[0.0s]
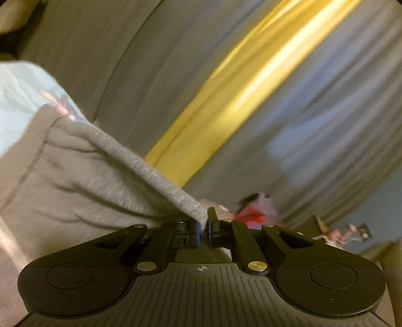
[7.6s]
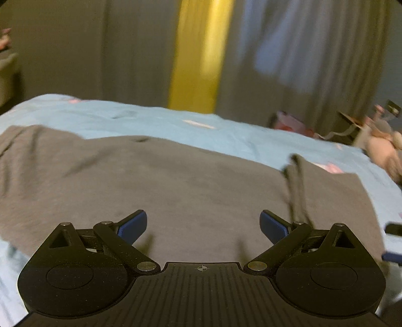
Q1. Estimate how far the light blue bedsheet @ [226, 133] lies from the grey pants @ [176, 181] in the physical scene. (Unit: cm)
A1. about 24.5 centimetres

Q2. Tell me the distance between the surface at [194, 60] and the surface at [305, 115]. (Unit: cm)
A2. about 92.9 centimetres

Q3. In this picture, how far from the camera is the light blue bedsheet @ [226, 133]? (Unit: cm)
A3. about 45.6 centimetres

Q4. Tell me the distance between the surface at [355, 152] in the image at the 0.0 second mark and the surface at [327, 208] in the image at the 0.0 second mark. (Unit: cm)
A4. about 58.5 centimetres

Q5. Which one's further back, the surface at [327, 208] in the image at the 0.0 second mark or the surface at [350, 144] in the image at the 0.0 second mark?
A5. the surface at [327, 208] in the image at the 0.0 second mark

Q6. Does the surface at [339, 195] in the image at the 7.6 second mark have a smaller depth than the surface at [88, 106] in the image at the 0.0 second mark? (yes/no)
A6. yes

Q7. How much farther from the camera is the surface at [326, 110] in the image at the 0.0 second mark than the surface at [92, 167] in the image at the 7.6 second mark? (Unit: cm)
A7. 73.9 centimetres

